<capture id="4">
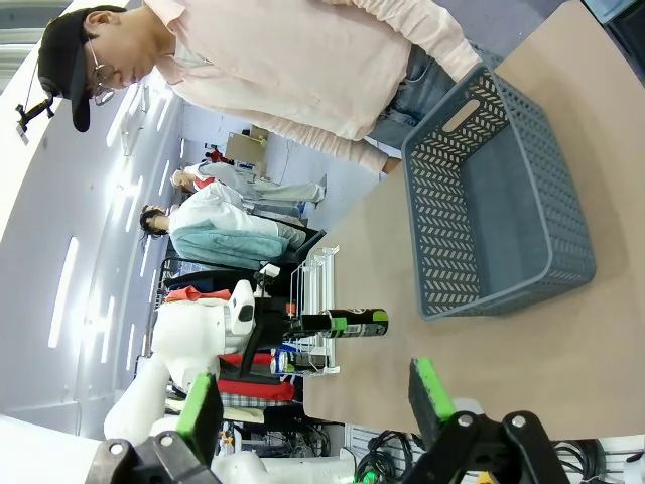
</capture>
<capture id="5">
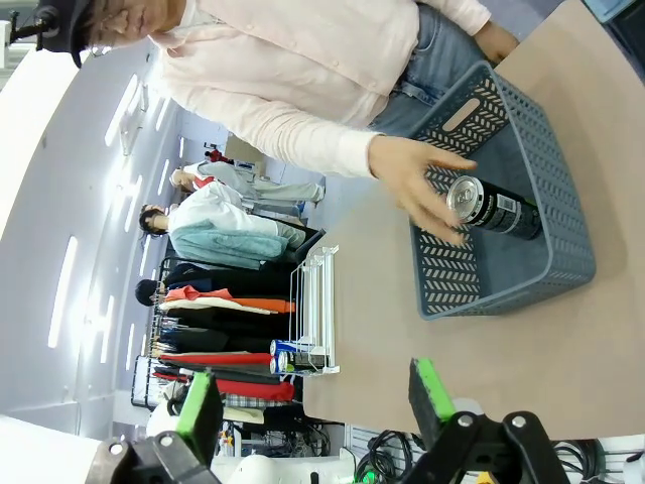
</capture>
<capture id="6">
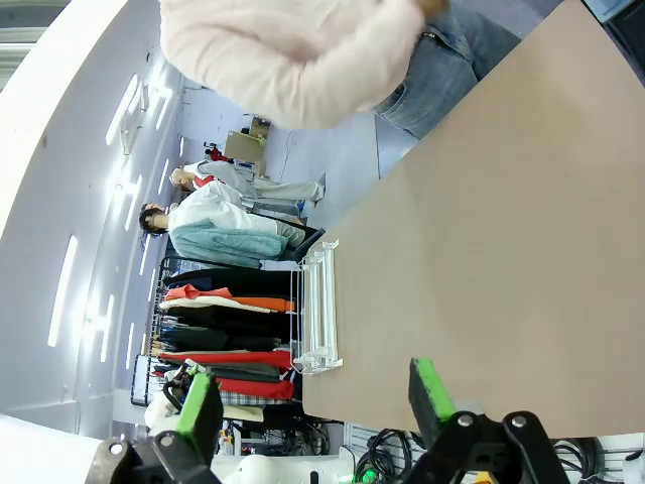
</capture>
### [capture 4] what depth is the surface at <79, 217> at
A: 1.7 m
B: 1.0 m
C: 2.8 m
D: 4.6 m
C

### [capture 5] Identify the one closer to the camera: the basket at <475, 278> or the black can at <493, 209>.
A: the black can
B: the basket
A

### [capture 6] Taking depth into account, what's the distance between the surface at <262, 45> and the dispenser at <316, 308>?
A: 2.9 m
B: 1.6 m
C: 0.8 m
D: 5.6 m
C

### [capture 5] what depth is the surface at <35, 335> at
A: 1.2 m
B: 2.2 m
B

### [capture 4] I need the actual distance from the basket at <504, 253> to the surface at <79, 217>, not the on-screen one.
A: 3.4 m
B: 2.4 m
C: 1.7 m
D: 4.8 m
A

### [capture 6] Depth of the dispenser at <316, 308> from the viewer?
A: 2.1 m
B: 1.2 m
B

